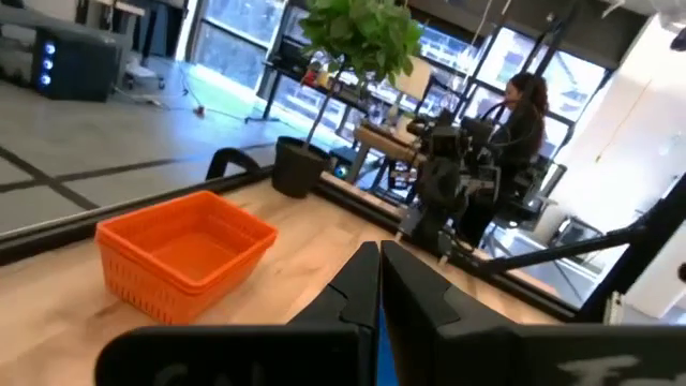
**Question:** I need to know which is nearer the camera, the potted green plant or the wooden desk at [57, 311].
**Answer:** the wooden desk

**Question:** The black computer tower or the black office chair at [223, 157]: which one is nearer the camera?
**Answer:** the black office chair

